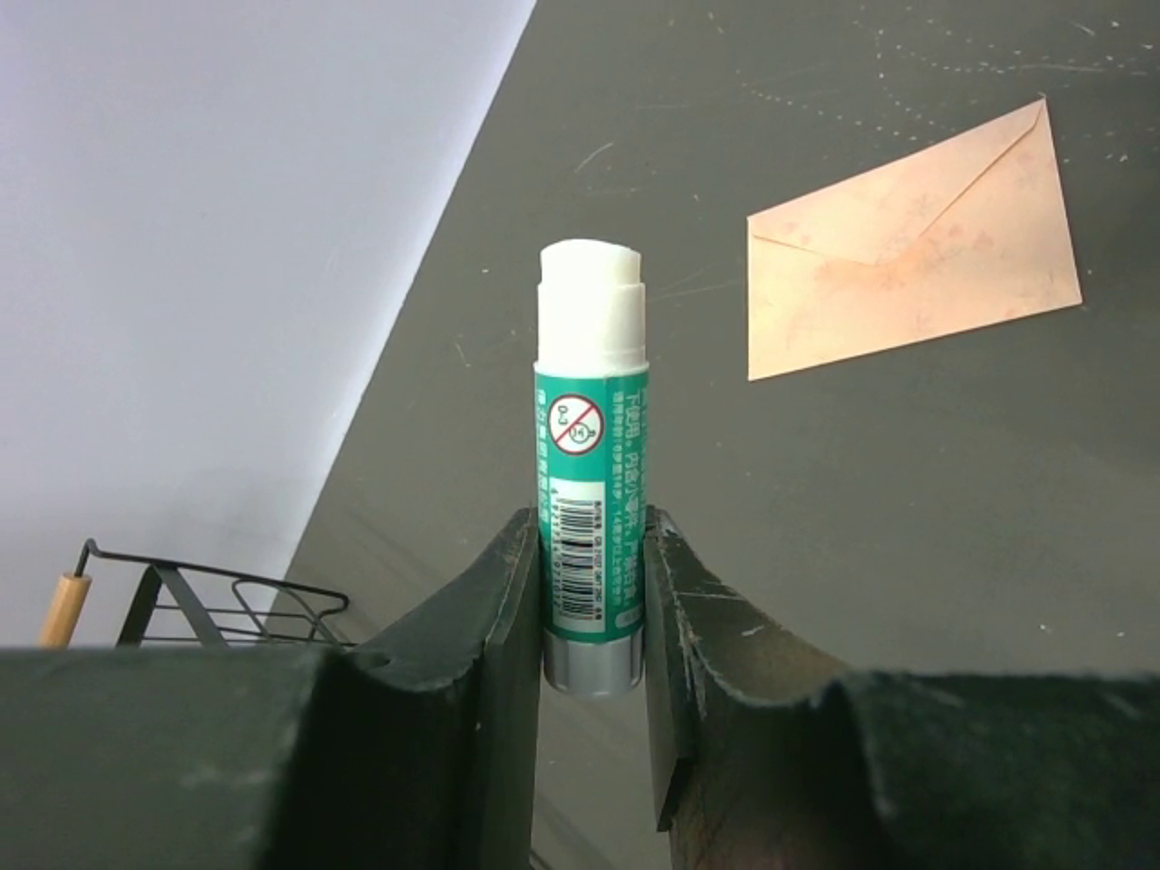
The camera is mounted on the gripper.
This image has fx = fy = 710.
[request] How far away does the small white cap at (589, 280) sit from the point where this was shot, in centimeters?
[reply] 11.1 cm
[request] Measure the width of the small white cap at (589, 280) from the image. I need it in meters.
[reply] 0.017 m
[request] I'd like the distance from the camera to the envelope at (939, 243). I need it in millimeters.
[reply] 352 mm
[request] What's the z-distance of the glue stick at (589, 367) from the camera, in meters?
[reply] 0.113 m
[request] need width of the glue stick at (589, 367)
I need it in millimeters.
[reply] 18 mm
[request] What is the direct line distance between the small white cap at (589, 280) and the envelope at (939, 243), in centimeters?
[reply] 30.7 cm
